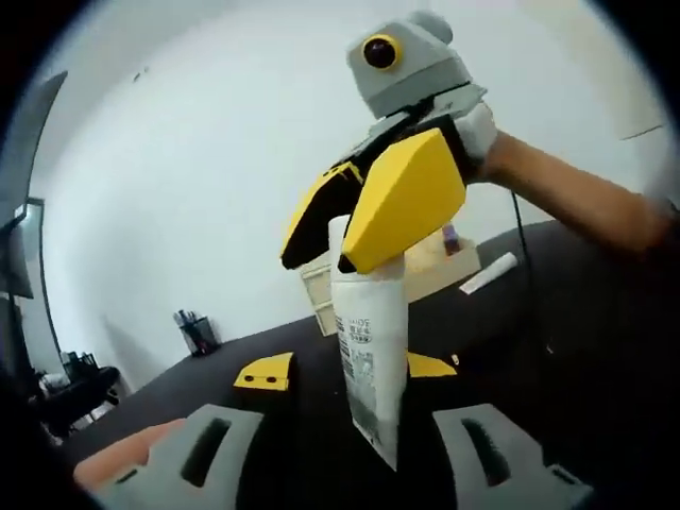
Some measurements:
The distance between the lens and the small bottle located at (453,236) is 0.427 metres.
The distance between the lens and pixel (194,380) is 0.315 metres.
The distance between the lens and the dark pen holder located at (196,333) is 0.505 metres.
The distance between the lens and the wooden drawer box located at (426,276) is 0.402 metres.
The distance between the lens and pixel (271,251) is 0.597 metres.
The distance between the lens and pixel (474,273) is 0.405 metres.
Of pixel (371,95) and pixel (334,151), the camera is closer to pixel (371,95).
